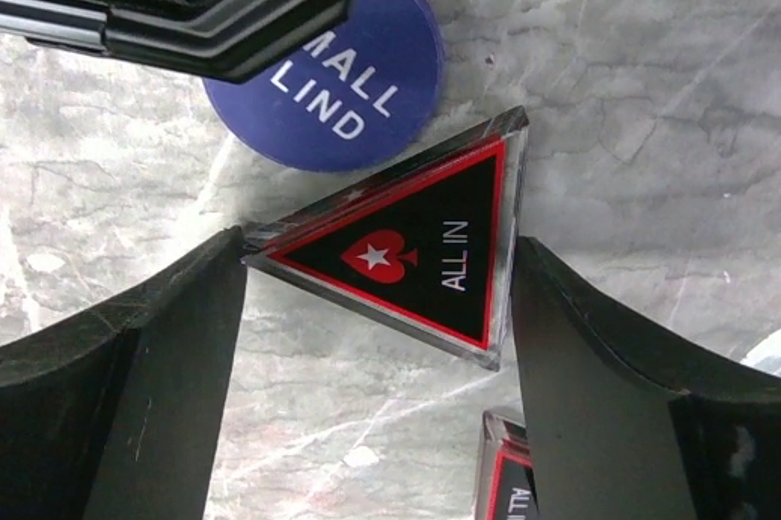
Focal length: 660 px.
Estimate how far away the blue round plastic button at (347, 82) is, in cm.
13.7
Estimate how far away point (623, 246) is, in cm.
15.6
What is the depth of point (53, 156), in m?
0.14
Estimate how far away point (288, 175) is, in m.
0.14
